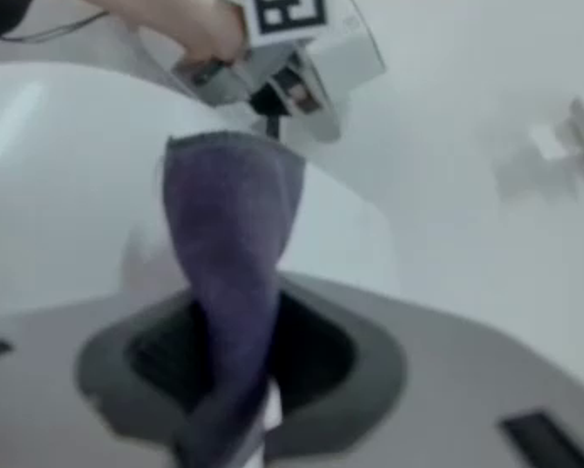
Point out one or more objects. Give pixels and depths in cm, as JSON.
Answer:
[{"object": "cloth", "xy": [230, 230], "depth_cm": 9.0}]

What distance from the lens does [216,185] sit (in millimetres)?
90

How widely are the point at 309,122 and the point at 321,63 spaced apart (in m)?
0.522

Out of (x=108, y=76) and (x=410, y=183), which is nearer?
(x=108, y=76)

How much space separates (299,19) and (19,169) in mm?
200

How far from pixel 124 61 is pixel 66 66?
0.654 m

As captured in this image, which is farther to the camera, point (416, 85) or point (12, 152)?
point (416, 85)

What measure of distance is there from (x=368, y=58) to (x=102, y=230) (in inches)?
29.91

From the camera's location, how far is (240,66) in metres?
0.167

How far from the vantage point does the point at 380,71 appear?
2.127ft

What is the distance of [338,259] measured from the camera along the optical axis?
344 millimetres

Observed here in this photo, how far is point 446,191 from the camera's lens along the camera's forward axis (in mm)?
646

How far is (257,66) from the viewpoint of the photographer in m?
0.166

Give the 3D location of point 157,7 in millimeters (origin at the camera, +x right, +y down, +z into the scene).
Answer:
(-98, -165, 123)

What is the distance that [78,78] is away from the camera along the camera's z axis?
0.101 meters

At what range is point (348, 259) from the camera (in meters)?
0.370

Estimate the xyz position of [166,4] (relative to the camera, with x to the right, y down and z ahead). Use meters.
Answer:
(-0.090, -0.167, 0.123)

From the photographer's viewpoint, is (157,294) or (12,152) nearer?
(12,152)
